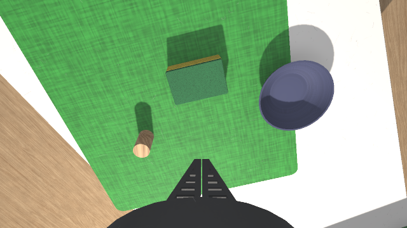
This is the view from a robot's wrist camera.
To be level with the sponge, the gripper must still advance 23.3 centimetres.
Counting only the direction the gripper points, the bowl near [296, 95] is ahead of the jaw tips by 27.7 centimetres.
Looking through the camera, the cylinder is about 40.1 centimetres away.
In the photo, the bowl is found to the right of the gripper.
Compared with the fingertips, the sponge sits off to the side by 0.8 centimetres to the left.
